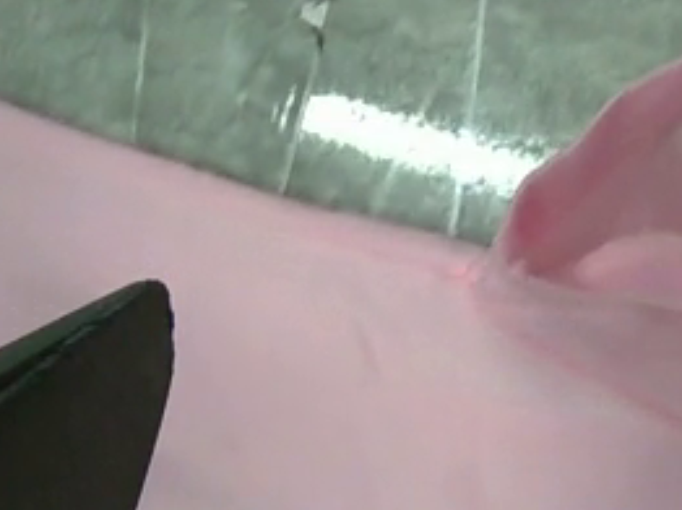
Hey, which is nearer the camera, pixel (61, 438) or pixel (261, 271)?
pixel (61, 438)
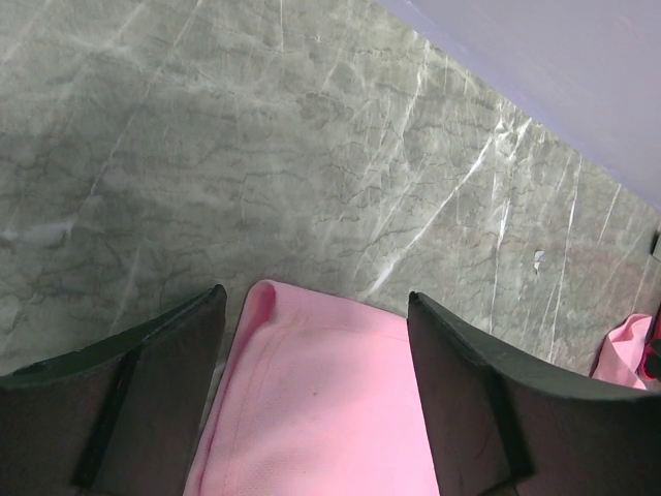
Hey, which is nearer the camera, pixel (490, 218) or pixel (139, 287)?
pixel (139, 287)
